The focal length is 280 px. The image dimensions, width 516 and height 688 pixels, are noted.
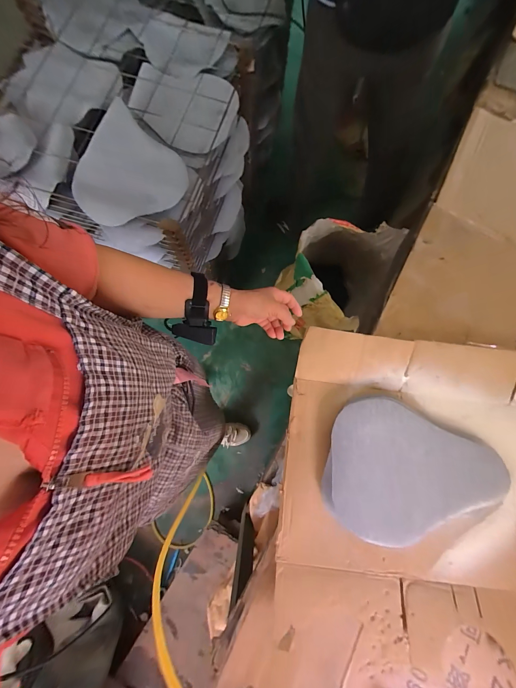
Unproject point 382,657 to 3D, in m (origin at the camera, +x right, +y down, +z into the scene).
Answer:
(0.229, 0.575, 0.513)

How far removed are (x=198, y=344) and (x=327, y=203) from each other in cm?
99.9

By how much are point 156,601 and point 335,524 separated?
34.9 cm

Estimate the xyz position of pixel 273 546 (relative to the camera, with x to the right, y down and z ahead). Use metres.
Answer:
(0.031, 0.416, 0.572)

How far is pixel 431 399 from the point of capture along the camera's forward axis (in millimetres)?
619

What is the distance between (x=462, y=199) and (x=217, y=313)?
71.3 centimetres

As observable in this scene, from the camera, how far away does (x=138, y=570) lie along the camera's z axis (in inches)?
46.16

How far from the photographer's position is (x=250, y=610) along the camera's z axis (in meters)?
0.532

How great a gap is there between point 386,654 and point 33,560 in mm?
643

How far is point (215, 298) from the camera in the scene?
42.7 centimetres

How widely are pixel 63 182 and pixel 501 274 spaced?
1.094 metres

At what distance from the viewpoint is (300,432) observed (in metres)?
0.610

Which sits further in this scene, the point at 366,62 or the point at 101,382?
the point at 366,62

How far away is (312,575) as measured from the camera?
1.739 feet

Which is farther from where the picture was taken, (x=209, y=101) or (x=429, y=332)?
(x=209, y=101)

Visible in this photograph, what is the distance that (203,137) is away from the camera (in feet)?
2.372

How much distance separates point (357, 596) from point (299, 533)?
141mm

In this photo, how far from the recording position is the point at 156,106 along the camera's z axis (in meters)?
0.728

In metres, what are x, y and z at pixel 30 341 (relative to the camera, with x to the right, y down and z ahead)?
(-0.156, -0.002, 0.191)

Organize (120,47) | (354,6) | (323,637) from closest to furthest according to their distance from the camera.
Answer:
(323,637), (354,6), (120,47)

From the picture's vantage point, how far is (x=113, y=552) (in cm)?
29.3

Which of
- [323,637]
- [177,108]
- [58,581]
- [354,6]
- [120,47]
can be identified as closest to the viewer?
[58,581]

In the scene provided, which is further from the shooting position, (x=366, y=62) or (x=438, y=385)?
(x=366, y=62)
